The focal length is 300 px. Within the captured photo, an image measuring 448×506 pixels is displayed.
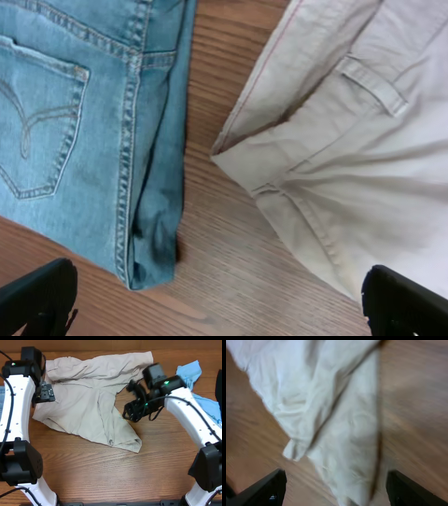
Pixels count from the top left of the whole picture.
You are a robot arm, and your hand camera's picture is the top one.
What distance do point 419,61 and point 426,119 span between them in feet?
0.135

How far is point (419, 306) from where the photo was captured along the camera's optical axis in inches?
2.76

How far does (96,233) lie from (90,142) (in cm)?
8.2

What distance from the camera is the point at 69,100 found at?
251 millimetres

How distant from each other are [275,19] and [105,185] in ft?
0.630

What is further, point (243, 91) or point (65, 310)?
point (243, 91)

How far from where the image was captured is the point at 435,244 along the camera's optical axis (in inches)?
9.13

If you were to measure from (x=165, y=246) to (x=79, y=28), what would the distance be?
0.195 m

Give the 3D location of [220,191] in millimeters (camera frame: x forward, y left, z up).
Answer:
(273, 4, -21)

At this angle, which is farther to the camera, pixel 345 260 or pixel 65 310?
pixel 345 260

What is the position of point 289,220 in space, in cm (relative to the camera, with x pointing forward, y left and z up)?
(26.1, -5.5, -4.5)

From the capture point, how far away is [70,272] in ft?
0.306

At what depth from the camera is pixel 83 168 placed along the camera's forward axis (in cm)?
25.9

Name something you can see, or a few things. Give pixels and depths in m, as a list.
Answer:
- folded jeans (72, 121): 0.254 m

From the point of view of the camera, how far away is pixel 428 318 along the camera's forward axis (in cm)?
6.7

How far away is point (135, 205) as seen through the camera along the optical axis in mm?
274

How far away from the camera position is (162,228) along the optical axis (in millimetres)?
283
